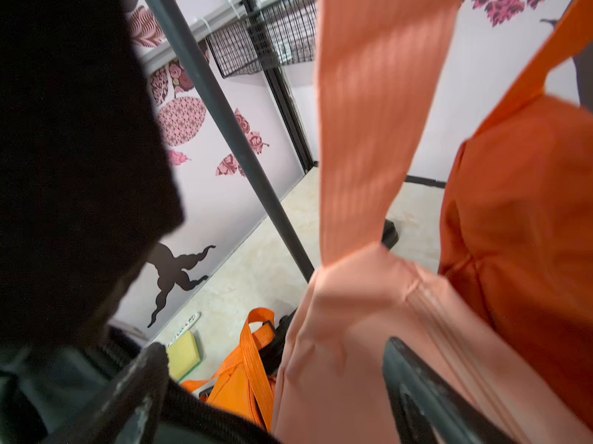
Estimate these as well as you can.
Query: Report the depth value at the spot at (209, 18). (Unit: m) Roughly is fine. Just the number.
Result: 0.51
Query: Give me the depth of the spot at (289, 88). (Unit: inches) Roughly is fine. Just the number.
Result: 27
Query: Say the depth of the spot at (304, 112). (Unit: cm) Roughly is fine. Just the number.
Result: 72
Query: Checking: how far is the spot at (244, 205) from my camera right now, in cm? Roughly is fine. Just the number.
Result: 74
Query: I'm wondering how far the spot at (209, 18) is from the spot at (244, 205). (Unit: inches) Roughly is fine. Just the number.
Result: 17
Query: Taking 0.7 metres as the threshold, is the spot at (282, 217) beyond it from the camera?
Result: Nope.
